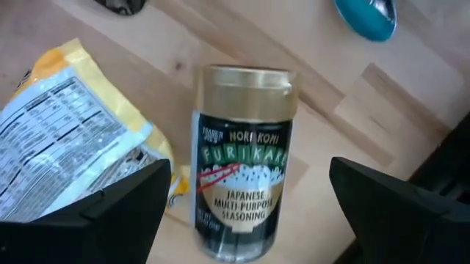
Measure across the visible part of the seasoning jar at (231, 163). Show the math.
Real size: about 5.3 cm
Edge pixels: (192, 159), (286, 169)
Apparent size = sqrt((286 - 192)^2 + (169 - 159)^2) = 95 px
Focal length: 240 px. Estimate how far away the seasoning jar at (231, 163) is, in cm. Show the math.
Depth = focal length * real size / apparent size = 240 * 5.3 / 95 = 13.4 cm
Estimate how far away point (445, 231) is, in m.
0.060
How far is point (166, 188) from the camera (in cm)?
10.0
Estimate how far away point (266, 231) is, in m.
0.137
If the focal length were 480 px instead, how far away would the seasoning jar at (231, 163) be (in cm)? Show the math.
Depth = focal length * real size / apparent size = 480 * 5.3 / 95 = 26.8 cm
